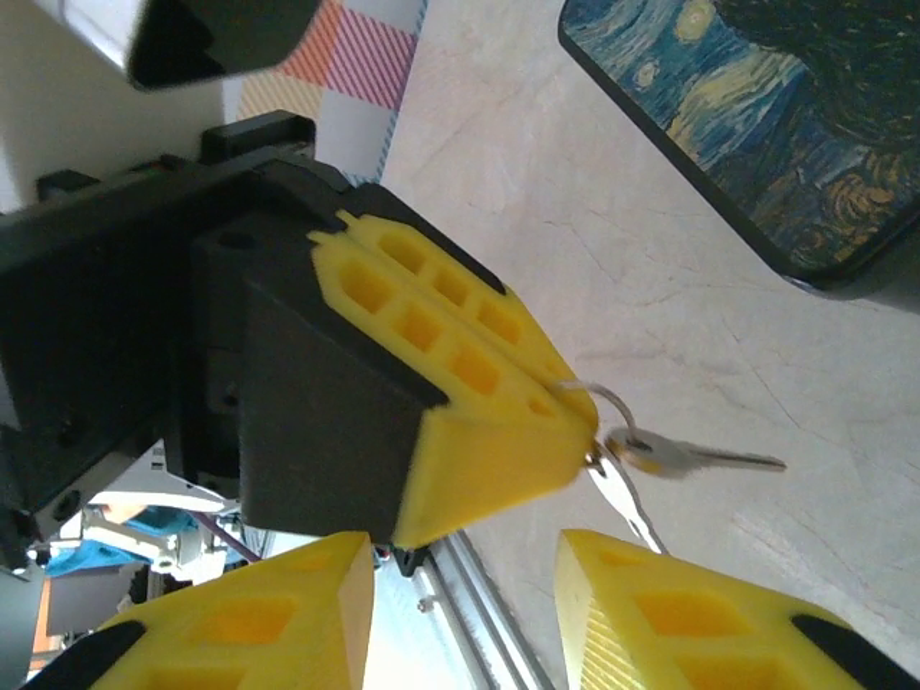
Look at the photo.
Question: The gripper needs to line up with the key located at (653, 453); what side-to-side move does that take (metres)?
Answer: 0.036 meters right, roughly.

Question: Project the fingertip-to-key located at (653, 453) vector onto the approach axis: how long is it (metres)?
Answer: That'd be 0.018 meters.

